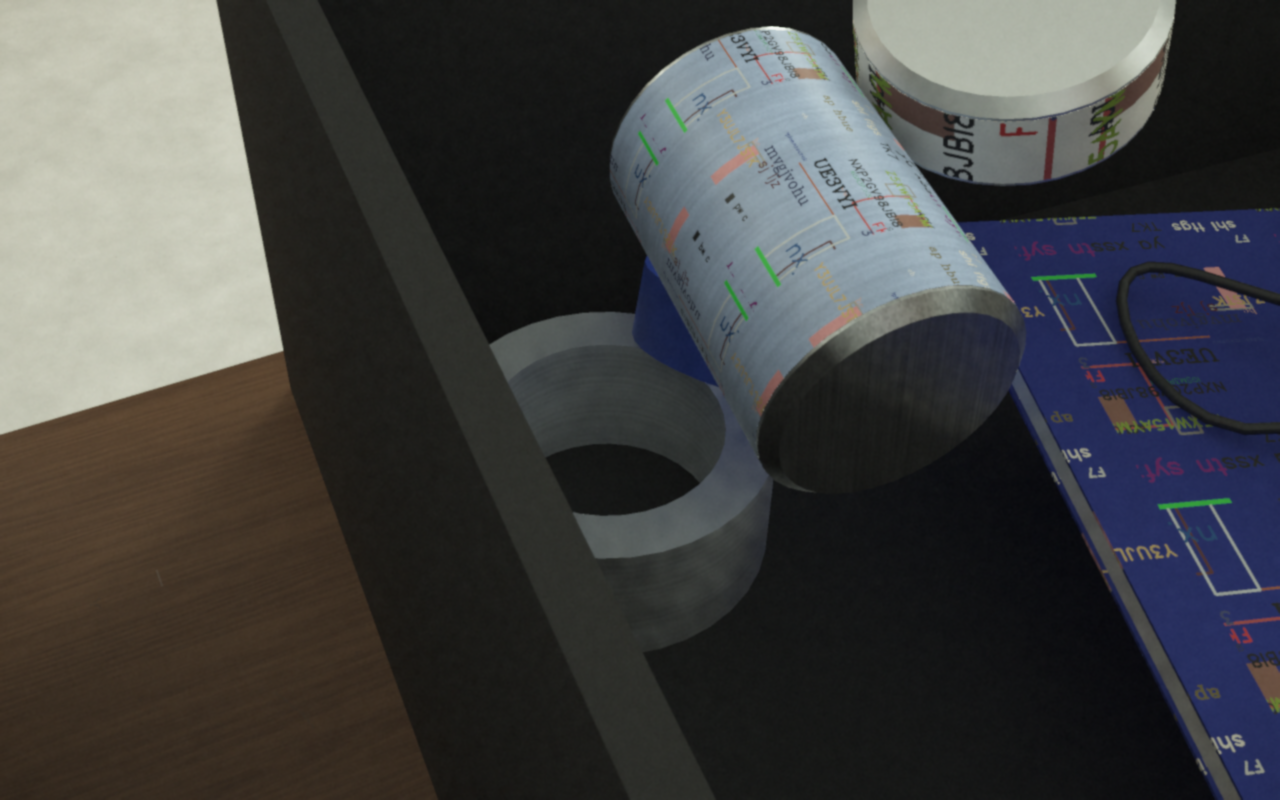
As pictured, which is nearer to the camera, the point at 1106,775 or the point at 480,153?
the point at 1106,775

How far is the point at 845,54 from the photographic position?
0.566 meters

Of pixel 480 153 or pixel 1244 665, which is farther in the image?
pixel 480 153

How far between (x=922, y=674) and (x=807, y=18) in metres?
0.227

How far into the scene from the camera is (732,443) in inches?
19.64

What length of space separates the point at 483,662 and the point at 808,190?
0.147 metres

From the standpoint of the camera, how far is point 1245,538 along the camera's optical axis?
0.432 metres

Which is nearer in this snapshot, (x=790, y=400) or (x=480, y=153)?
(x=790, y=400)

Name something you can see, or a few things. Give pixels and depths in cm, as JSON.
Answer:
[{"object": "can", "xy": [812, 263], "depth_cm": 37.5}]

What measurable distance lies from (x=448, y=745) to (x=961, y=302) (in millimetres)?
170

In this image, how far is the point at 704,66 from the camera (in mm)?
417

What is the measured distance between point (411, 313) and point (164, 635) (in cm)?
26.1

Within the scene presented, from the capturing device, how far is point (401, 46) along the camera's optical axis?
494 millimetres

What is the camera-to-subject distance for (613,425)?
0.558 meters

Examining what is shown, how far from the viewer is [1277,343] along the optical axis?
0.492 metres

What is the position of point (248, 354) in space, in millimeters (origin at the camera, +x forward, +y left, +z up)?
(1872, 463, 54)

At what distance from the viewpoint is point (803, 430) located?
382 mm

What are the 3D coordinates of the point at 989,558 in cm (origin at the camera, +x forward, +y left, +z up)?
(53.0, -11.7, -5.3)
